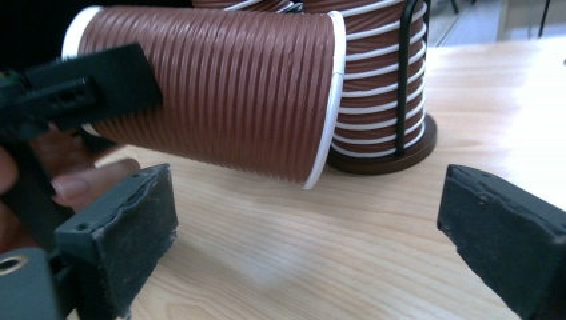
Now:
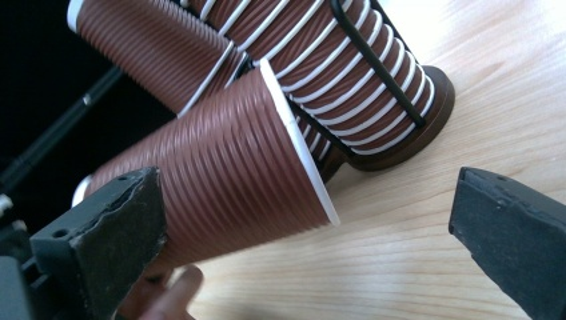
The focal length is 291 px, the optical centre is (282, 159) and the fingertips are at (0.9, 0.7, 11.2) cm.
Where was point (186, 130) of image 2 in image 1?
[236, 25]
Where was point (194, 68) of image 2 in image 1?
out of view
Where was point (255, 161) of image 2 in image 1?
[287, 88]
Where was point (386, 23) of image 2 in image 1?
[424, 58]
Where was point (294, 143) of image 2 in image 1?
[331, 93]
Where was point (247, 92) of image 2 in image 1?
[312, 29]
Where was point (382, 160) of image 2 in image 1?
[352, 165]
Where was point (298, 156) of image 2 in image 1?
[326, 107]
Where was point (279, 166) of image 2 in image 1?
[306, 104]
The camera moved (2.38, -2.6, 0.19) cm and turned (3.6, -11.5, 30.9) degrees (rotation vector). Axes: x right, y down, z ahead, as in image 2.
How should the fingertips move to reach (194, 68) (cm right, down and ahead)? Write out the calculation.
Match in image 1: out of view, so can't triangulate
Estimated depth ~ 23.5 cm
Right of the camera = (x - centre x) * depth / focal length = (194 - 282) * 23.5 / 291 = -7.1 cm
Down from the camera = (y - centre y) * depth / focal length = (68 - 159) * 23.5 / 291 = -7.3 cm
From the fingertips = (right, down, depth) - fingertips = (-7.1, -7.3, 23.5) - (0.9, 0.7, 11.2) = (-8.0, -8.0, 12.3) cm
Between the fingers? no
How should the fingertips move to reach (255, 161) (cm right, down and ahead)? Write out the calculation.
Match in image 1: (287, 88)
Lens distortion: small
Corrected for the turn = (287, 88) rotated by (-3.6, 11.5, -30.9) degrees = (310, 98)
Disparity in y = 98 - 161 = -63 px
Pixels from centre = 98 - 159 = -61 px
Depth = (focal length * move down - pixels from centre * move ahead) / disparity = (291 * (-2.6) - (-61) * 0.19) / (-63) = (-756.6 - (-11.59)) / (-63) = -745.01 / (-63) = 11.8 cm
Right of the camera = (x - centre x) * depth / focal length = (255 - 282) * 11.8 / 291 = -1.1 cm
Down from the camera = (y - centre y) * depth / focal length = (161 - 159) * 11.8 / 291 = 0.1 cm
From the fingertips = (right, down, depth) - fingertips = (-1.1, 0.1, 11.8) - (0.9, 0.7, 11.2) = (-2.0, -0.6, 0.6) cm
Between the fingers? maybe
